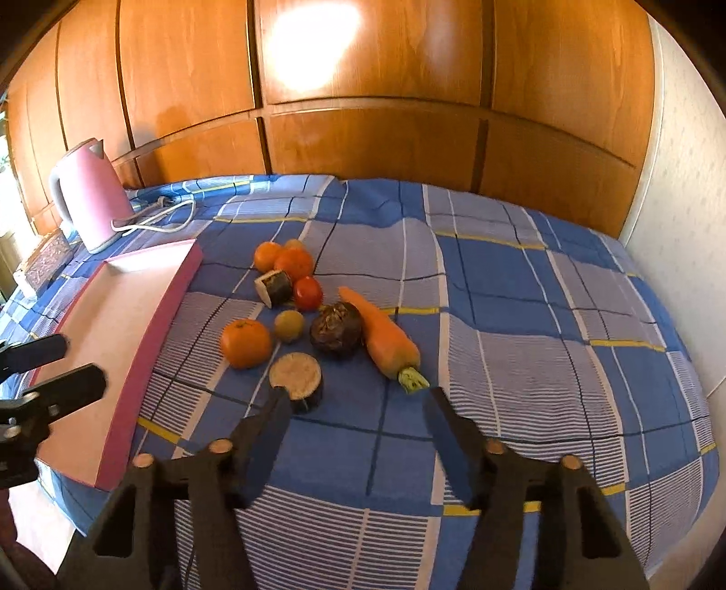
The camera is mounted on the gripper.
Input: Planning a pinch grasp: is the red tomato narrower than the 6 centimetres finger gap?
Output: yes
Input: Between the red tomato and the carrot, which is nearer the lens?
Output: the carrot
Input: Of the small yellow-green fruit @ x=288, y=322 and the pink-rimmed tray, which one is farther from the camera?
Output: the pink-rimmed tray
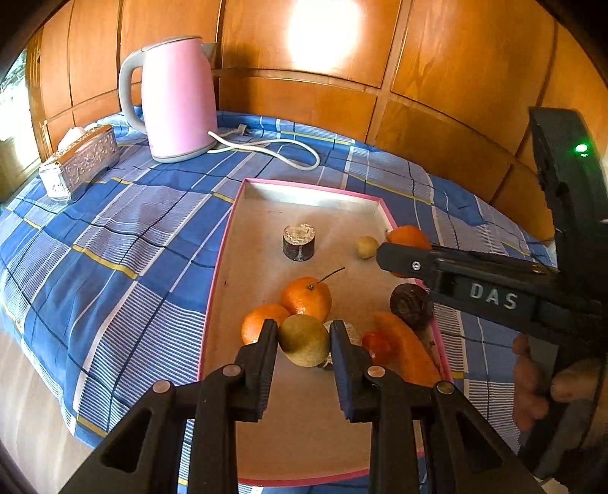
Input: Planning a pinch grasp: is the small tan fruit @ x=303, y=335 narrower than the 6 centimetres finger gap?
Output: yes
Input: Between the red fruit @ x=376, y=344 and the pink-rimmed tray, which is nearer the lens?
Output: the pink-rimmed tray
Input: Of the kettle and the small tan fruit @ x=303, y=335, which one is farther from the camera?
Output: the kettle
